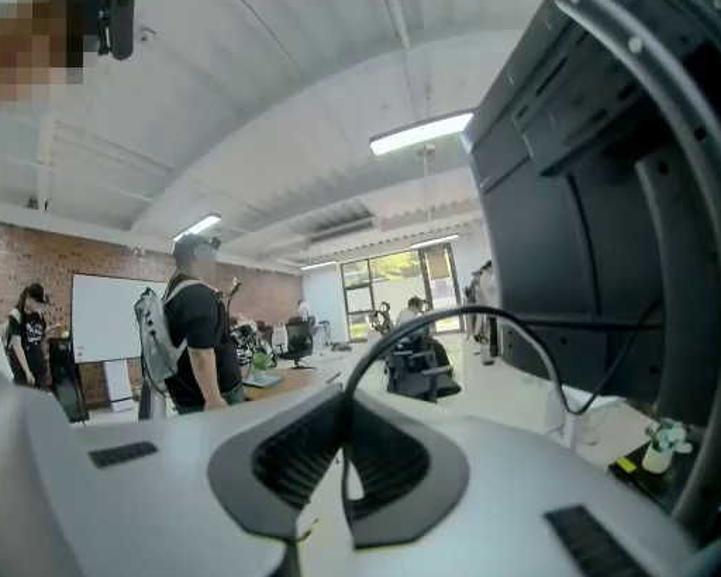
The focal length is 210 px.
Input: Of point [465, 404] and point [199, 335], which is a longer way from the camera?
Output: point [465, 404]
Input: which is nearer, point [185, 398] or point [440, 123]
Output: point [185, 398]
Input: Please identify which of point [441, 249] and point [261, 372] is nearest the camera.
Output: point [261, 372]
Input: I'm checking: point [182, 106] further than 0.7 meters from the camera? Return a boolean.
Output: true
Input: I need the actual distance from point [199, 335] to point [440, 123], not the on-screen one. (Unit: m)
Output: around 2.14 meters
